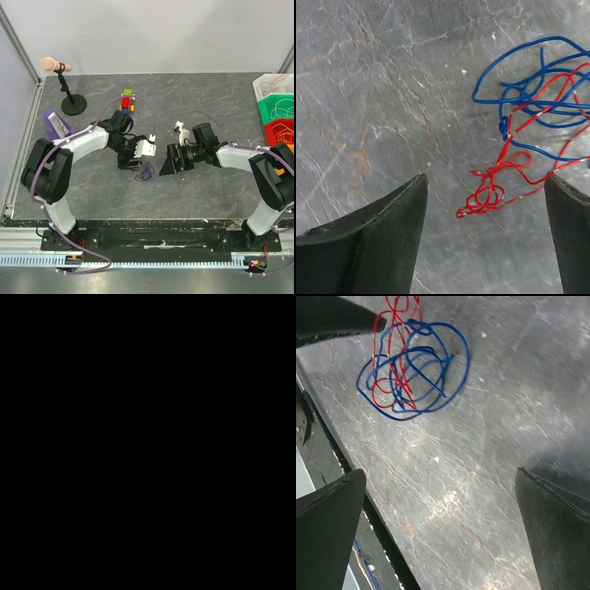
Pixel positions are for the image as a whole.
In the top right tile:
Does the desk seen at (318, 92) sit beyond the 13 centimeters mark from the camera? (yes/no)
yes

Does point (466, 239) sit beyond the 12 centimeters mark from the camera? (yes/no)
yes

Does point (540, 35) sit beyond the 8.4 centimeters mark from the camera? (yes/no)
yes

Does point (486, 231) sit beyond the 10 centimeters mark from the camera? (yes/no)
yes

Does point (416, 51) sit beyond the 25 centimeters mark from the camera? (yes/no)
no

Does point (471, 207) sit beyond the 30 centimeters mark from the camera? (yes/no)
no

